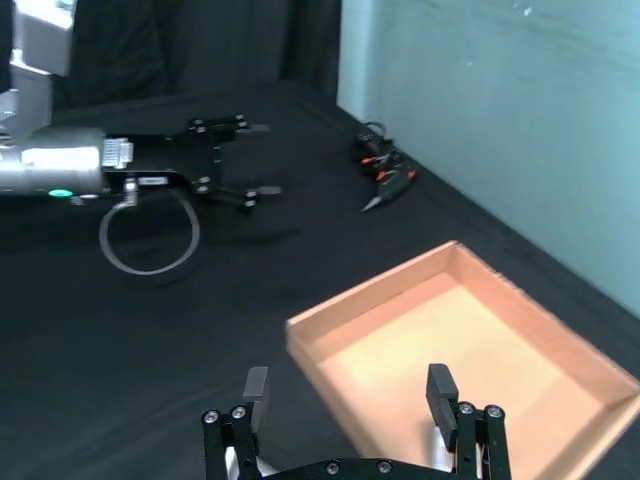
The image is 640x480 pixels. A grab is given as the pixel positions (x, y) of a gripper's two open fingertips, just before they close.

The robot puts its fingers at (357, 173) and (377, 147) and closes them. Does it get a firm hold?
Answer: Yes

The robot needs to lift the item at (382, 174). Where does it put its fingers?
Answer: [[361, 185], [403, 206]]

